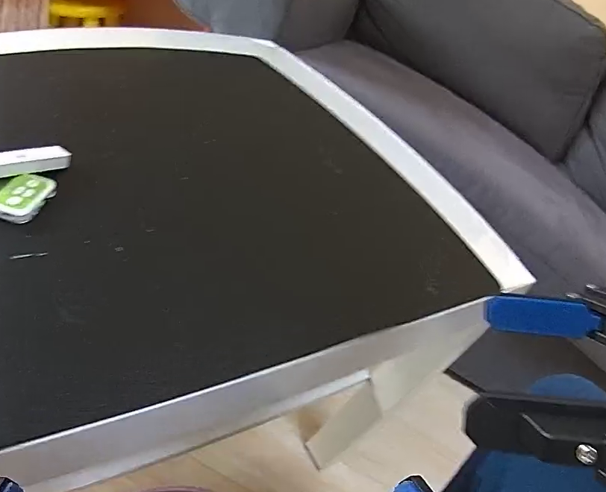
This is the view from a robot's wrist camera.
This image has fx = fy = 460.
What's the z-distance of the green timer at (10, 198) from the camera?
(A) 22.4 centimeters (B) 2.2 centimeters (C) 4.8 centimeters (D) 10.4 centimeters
A
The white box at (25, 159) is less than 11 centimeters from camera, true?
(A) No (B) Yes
A
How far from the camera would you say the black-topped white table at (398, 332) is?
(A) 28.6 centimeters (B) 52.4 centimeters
A
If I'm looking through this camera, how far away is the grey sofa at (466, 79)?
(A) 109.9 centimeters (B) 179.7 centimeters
A
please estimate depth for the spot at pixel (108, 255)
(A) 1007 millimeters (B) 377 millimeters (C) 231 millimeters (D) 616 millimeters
C
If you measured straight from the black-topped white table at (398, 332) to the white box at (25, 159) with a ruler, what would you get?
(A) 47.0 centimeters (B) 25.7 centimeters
B
